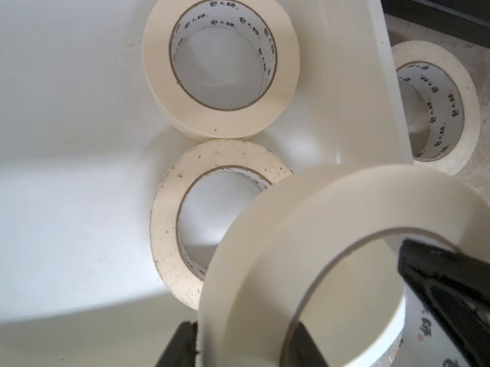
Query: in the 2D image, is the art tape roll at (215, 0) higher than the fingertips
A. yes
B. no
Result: A
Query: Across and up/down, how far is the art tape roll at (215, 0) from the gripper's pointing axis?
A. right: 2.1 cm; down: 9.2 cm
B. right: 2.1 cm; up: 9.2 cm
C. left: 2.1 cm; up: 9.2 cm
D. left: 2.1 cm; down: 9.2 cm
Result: C
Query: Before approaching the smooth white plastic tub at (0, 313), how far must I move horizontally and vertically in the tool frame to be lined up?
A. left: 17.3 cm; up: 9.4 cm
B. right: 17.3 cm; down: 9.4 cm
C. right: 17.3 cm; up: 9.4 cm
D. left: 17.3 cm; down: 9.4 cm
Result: D
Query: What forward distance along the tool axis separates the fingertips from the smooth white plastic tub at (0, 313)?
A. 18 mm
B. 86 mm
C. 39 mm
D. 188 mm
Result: B
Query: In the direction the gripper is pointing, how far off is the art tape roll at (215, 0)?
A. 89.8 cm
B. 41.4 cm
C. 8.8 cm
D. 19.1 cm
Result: D
